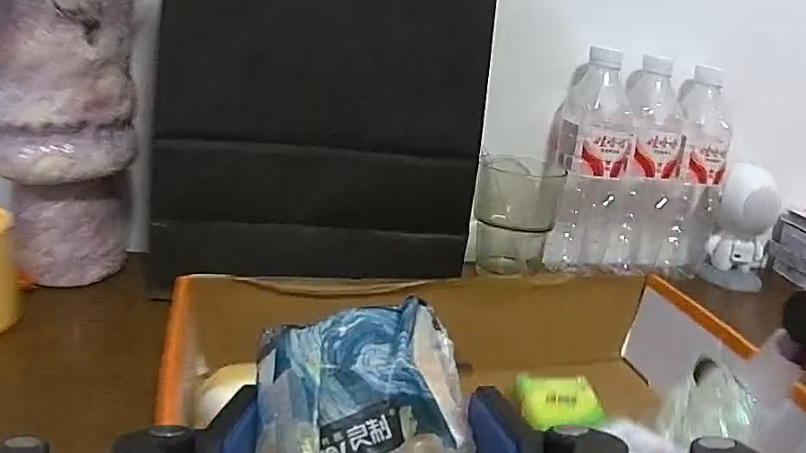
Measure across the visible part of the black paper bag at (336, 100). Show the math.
True size ~ 25.3 cm
Edge pixels: (152, 82), (484, 116)
Size in the image = sqrt((484 - 152)**2 + (116 - 82)**2) = 334 px
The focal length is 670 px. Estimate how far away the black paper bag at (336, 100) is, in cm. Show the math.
Depth = focal length * true size / size in the image = 670 * 25.3 / 334 = 50.8 cm
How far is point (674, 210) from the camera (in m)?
0.645
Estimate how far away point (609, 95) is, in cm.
60.2
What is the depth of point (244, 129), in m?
0.493
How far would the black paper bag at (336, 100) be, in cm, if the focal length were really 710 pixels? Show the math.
Depth = focal length * true size / size in the image = 710 * 25.3 / 334 = 53.8 cm
